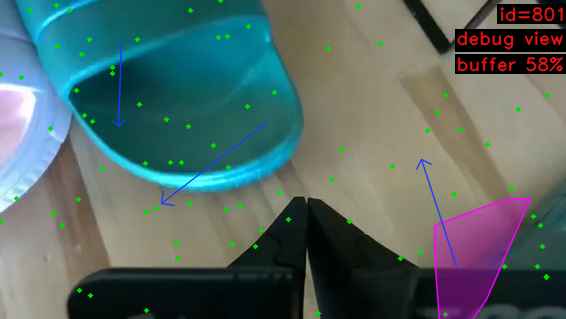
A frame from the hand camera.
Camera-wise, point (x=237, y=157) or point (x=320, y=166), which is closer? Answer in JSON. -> {"result": "point (x=237, y=157)"}
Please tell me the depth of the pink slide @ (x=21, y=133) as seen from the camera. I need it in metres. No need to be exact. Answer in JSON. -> {"result_m": 0.12}
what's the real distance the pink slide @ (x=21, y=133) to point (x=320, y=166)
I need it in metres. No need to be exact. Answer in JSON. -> {"result_m": 0.14}
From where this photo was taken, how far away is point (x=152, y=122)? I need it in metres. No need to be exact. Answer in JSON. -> {"result_m": 0.14}
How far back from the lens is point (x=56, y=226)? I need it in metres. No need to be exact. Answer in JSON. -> {"result_m": 0.13}
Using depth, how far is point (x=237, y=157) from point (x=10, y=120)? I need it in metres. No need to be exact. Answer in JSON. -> {"result_m": 0.10}
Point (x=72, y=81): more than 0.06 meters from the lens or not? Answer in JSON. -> {"result": true}
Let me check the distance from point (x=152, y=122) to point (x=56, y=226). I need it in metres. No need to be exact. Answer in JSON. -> {"result_m": 0.07}
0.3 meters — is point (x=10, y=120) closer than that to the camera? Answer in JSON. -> {"result": true}
